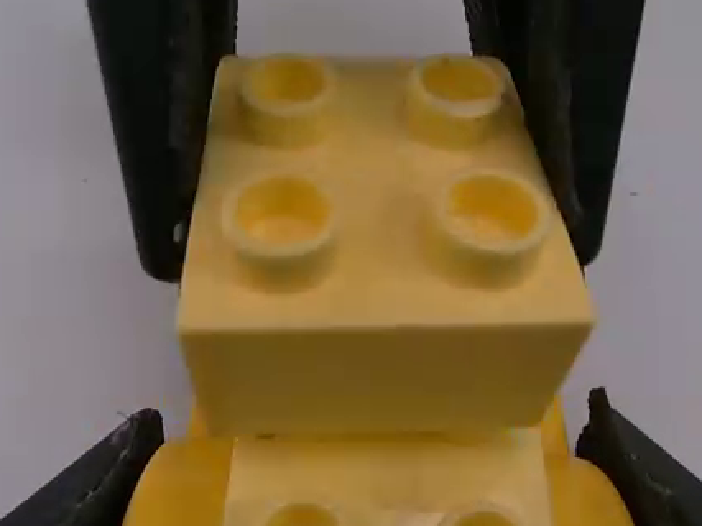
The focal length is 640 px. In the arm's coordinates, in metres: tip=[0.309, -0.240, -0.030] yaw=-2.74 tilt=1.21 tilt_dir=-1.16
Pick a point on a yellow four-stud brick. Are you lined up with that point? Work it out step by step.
Yellow four-stud brick: at (369, 211)
Spot straight below the gripper: (361, 449)
Offset right in the image ≈ 0.002 m
Offset up in the image ≈ 0.000 m
Image right, in the arm's axes = (cos(yaw), sin(yaw)) = (cos(-2.74), sin(-2.74)) = (-0.920, -0.391)
Image up, in the arm's axes = (-sin(yaw), cos(yaw)) = (0.391, -0.920)
Move = offset right · image right + offset up · image up = 0.002 · (-0.920, -0.391) + 0.000 · (0.391, -0.920) = (-0.002, -0.001) m
Target = tip + move = (0.309, -0.240) + (-0.002, -0.001) = (0.307, -0.241) m
Distance to move = √((-0.002)² + (-0.001)²) = 0.002 m
Lined up (within 0.02 m)? 0.002 < 0.02, so yes
